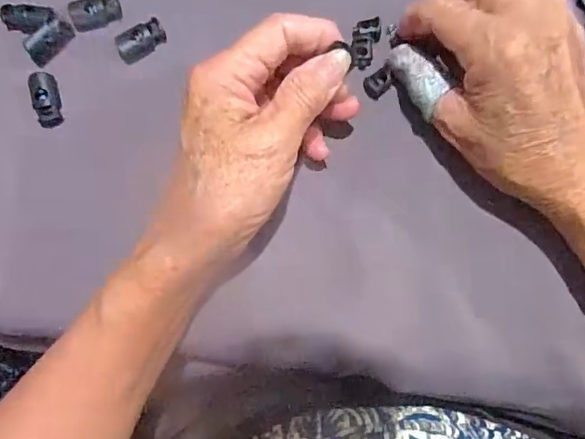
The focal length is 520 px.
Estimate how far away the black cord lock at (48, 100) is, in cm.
30.1
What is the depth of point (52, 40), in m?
0.29
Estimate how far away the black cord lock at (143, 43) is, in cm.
30.3
